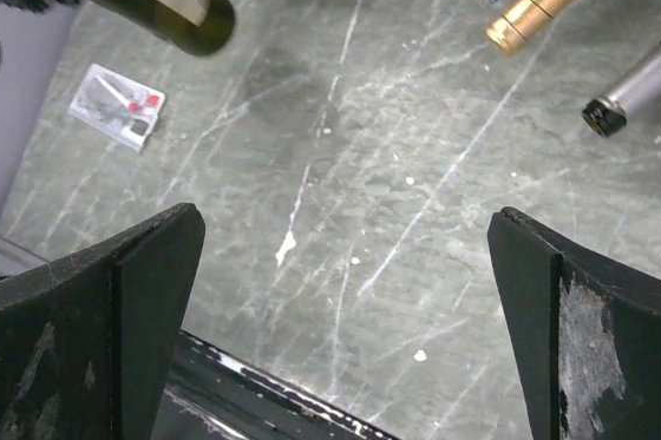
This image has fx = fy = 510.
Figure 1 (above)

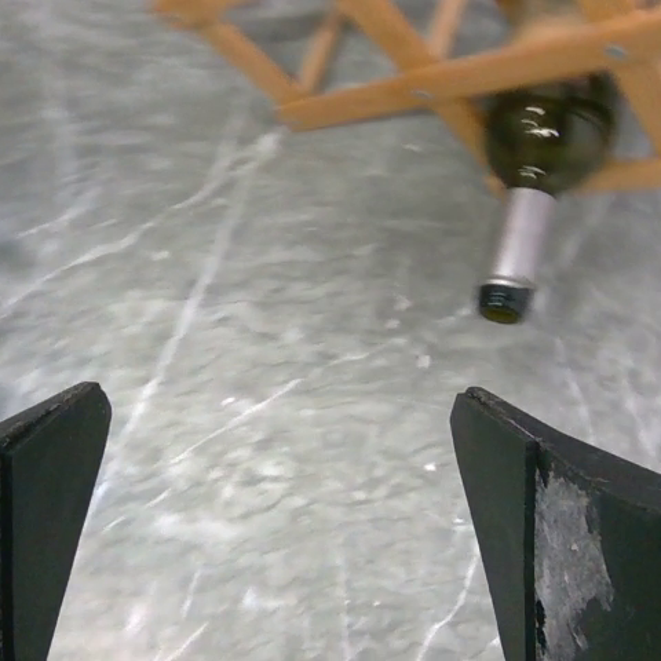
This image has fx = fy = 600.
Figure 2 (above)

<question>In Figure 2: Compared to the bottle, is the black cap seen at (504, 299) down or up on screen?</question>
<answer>down</answer>
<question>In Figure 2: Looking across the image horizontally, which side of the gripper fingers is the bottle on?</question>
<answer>right</answer>
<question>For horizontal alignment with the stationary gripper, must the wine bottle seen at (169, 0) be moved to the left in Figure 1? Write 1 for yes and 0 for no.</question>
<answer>0</answer>
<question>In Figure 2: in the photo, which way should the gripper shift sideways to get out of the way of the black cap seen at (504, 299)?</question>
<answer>left</answer>
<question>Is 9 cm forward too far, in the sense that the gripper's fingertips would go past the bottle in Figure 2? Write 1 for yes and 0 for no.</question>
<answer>0</answer>
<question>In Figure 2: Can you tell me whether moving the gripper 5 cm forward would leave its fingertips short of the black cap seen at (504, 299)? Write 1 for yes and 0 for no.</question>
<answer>1</answer>
